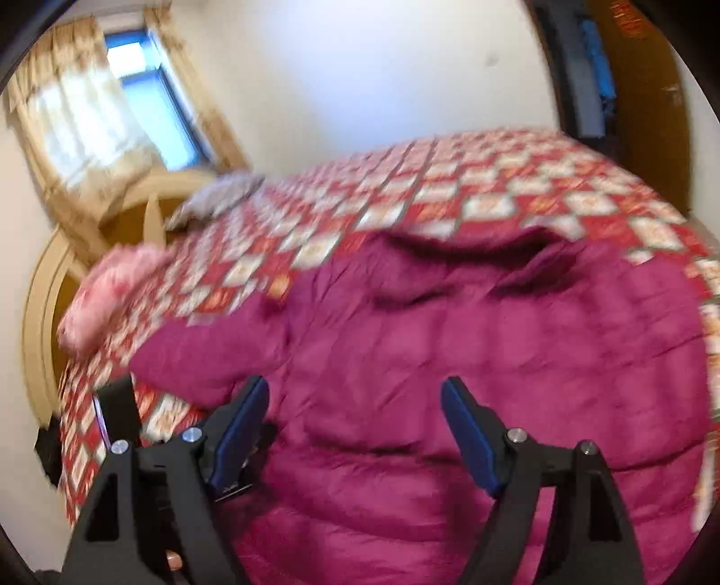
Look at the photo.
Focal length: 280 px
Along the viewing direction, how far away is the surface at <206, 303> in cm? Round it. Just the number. 50
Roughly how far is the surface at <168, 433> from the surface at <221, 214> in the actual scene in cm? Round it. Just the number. 124
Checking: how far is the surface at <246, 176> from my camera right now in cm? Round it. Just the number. 145
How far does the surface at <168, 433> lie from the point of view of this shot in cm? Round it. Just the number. 26
